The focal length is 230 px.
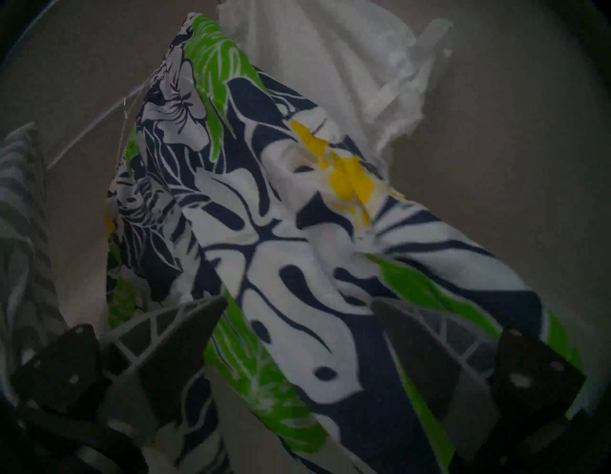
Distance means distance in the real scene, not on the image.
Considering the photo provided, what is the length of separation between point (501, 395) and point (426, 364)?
31 millimetres

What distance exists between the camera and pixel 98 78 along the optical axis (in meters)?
0.32

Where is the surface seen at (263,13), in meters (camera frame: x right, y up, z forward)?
(-0.038, 0.216, 0.193)

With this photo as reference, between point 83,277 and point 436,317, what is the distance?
2.576ft

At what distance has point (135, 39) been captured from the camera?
31.3 centimetres

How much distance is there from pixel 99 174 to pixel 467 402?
2.166 feet

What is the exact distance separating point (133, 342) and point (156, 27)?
510 millimetres

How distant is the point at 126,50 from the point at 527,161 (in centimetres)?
56.5

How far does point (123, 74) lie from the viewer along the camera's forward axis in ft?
1.12

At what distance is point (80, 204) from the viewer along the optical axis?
18.34 inches

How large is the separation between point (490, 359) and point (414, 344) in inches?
1.03

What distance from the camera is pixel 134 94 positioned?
14.49 inches

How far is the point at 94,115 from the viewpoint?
357 mm

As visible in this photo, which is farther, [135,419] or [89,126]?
[89,126]

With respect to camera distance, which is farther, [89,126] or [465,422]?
[89,126]

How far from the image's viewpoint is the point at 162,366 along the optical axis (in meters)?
0.07

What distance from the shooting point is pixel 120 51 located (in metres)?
0.31

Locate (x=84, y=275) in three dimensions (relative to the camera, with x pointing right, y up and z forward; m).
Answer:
(-0.587, -0.113, 0.533)

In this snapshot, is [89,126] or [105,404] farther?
[89,126]

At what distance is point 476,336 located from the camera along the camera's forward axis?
66mm

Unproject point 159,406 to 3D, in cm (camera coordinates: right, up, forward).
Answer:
(-4.7, -5.7, 6.4)
